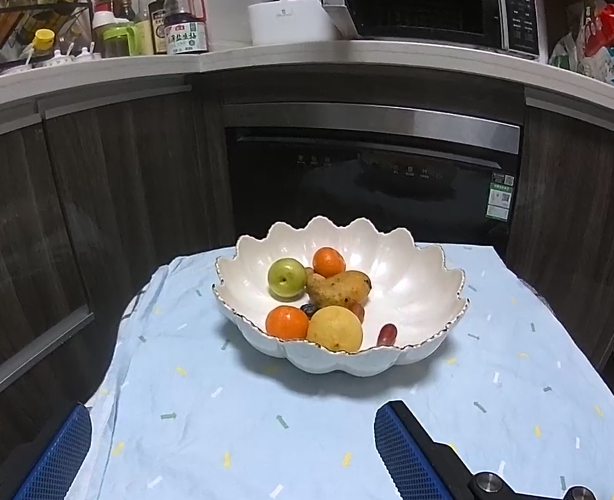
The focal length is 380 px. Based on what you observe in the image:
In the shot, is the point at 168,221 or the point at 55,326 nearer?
the point at 55,326

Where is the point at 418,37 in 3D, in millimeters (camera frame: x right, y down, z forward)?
(274, -485, 743)

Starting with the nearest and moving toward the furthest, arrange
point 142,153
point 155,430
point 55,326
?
1. point 155,430
2. point 55,326
3. point 142,153

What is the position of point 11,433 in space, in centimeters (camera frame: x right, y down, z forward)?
(-44.2, 27.2, 39.3)

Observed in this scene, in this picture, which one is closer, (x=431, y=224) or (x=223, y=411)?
(x=223, y=411)

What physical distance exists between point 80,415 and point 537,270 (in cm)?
75.7

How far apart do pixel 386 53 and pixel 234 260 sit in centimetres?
43.0

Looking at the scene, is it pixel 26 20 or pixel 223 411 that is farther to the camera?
pixel 26 20

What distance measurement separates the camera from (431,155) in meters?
0.644

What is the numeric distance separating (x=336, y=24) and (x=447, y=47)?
0.216 m

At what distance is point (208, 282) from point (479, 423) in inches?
15.10

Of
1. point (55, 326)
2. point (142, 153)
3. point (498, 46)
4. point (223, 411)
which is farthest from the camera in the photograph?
point (498, 46)

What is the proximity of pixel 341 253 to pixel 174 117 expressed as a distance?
1.405 ft

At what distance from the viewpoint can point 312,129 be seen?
2.320 ft

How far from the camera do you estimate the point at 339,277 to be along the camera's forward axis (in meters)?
0.449

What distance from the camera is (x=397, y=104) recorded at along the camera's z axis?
2.062 feet

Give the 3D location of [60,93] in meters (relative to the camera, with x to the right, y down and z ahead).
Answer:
(-0.338, -0.243, 0.430)

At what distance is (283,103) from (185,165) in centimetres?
23.7

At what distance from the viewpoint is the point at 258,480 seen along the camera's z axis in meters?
0.247

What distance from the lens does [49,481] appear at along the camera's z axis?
6.2 centimetres

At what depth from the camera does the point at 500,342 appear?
40.0 centimetres

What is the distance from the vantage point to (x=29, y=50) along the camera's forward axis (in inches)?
25.09

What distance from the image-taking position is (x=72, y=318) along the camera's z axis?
0.517 meters
